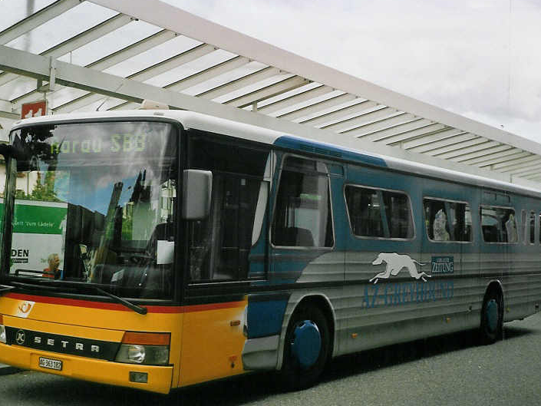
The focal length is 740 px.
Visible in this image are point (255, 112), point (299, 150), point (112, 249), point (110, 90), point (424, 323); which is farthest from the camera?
point (255, 112)

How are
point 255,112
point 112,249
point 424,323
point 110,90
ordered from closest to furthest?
point 112,249
point 424,323
point 110,90
point 255,112

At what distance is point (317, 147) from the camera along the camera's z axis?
8366mm

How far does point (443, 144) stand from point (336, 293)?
1451cm

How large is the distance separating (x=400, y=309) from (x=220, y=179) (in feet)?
13.2

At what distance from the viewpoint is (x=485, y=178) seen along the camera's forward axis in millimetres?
12437

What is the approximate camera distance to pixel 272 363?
7.55 m

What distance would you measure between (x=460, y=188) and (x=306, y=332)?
4.63 metres

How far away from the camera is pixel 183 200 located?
636 cm

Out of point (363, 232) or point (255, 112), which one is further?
point (255, 112)

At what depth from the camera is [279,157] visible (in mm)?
7757

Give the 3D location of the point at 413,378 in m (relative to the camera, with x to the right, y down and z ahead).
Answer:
(1.73, 2.12, 8.99)

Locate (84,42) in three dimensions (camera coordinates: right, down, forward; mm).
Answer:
(-2999, -2579, 11967)

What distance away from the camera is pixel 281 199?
7720 mm

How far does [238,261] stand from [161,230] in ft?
3.33

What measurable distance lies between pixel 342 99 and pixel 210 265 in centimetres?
1050

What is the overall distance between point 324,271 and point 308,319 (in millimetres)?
578

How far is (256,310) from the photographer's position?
287 inches

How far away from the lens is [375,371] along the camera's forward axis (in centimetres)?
945

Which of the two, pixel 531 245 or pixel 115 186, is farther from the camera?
pixel 531 245

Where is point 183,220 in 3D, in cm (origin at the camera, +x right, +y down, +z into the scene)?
(-75, 15, 639)

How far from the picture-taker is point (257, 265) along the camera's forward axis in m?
7.32

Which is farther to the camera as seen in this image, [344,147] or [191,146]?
[344,147]
